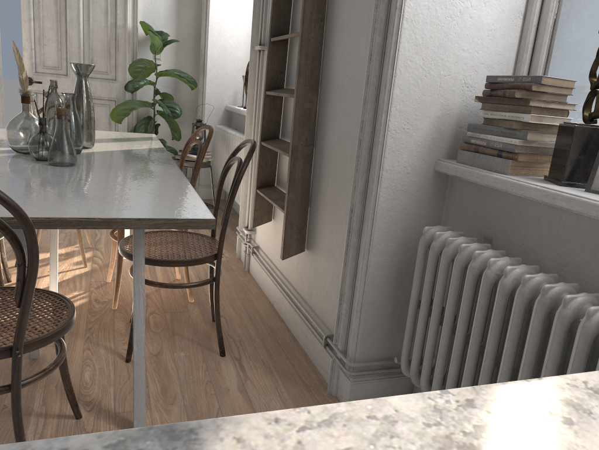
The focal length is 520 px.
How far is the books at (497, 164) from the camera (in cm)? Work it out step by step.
Edges: (456, 157), (548, 172)
Physical size ~ 29.5 cm
Size in the image = sqrt((548 - 456)**2 + (172 - 157)**2) = 93 px
Distance = focal length * physical size / size in the image = 520 * 29.5 / 93 = 164.9 cm
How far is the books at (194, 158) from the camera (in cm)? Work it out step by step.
Edges: (174, 157), (213, 158)
Physical size ~ 31.5 cm
Size in the image = sqrt((213 - 174)**2 + (158 - 157)**2) = 39 px
Distance = focal length * physical size / size in the image = 520 * 31.5 / 39 = 420.0 cm
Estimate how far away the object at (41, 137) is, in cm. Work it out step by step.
Edges: (51, 87), (36, 159)
Physical size ~ 28.4 cm
Size in the image = sqrt((51 - 36)**2 + (159 - 87)**2) = 74 px
Distance = focal length * physical size / size in the image = 520 * 28.4 / 74 = 199.6 cm
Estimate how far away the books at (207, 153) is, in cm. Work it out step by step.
Edges: (178, 152), (211, 153)
Physical size ~ 27.1 cm
Size in the image = sqrt((211 - 178)**2 + (153 - 152)**2) = 33 px
Distance = focal length * physical size / size in the image = 520 * 27.1 / 33 = 427.0 cm
